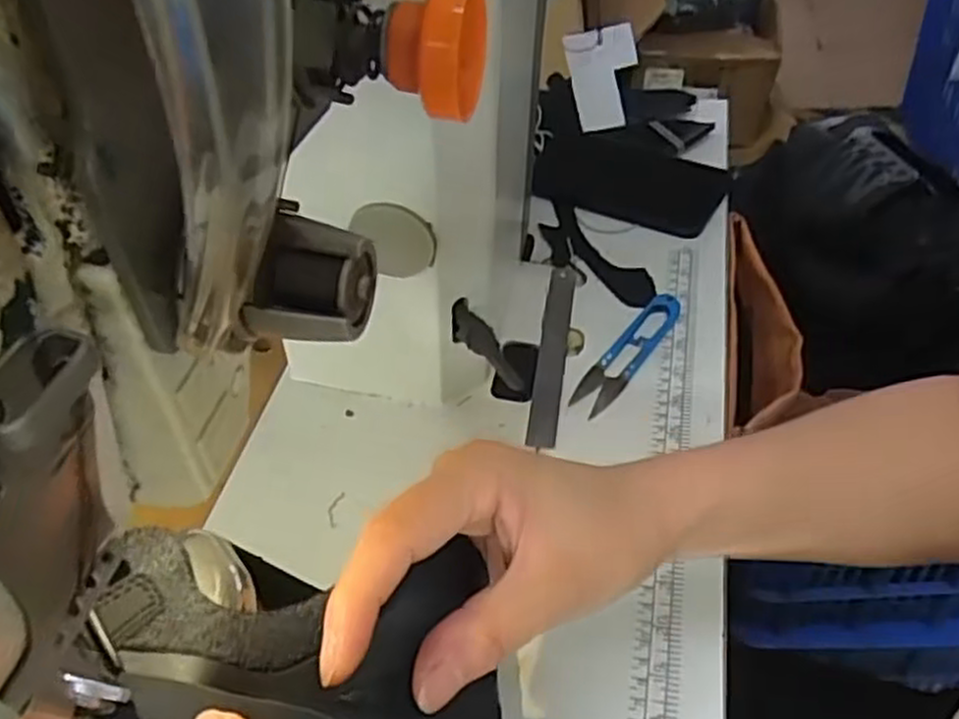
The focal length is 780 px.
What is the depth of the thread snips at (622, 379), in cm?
52.8
